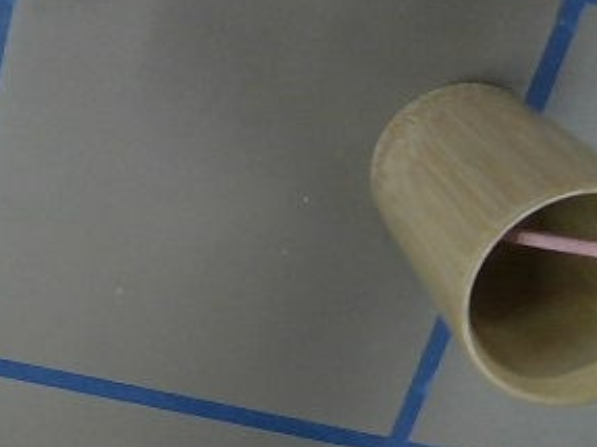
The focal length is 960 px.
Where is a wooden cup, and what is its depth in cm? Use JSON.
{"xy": [564, 329], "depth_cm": 36.0}
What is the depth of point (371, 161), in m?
0.43
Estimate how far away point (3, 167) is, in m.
0.43
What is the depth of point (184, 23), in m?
0.41
